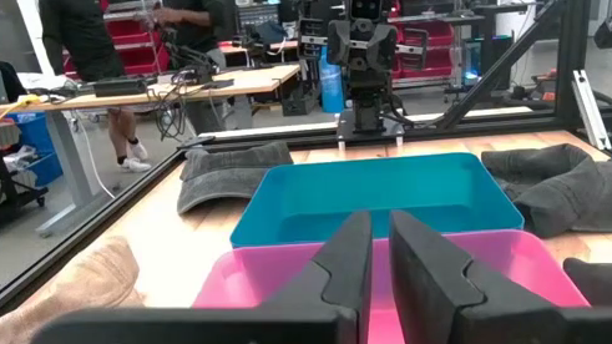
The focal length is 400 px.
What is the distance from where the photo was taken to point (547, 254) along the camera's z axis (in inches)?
11.56

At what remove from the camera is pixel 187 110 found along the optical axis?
7.805 feet

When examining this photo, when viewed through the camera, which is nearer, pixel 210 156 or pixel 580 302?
pixel 580 302

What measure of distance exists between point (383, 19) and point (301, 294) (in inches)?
23.12

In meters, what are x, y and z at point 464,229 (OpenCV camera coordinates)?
(0.189, 0.069, 0.467)

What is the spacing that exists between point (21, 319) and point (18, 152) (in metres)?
3.549

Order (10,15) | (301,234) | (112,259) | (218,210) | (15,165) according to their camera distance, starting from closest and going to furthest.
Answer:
1. (112,259)
2. (301,234)
3. (218,210)
4. (15,165)
5. (10,15)

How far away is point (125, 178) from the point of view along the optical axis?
329.6 cm

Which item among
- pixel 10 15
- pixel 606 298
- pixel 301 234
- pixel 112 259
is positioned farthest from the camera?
pixel 10 15

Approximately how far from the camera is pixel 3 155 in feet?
10.413

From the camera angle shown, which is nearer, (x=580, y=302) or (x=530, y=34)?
(x=580, y=302)

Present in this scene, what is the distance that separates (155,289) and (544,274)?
37.9 centimetres

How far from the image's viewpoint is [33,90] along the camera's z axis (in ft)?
8.348

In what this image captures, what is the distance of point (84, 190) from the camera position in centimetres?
301.8

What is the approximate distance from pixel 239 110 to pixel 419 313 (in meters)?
2.647

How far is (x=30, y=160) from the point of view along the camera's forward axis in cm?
331.7

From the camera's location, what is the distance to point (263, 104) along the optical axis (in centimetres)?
400.8

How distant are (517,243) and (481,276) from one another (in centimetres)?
30.1

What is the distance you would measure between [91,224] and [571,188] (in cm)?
61.7

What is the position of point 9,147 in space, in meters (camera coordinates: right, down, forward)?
(-2.215, -0.186, 3.229)

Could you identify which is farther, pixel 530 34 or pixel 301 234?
pixel 530 34

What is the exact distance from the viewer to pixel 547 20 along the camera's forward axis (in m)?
0.670

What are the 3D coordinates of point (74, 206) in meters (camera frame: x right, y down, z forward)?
(-1.613, 0.237, 2.986)
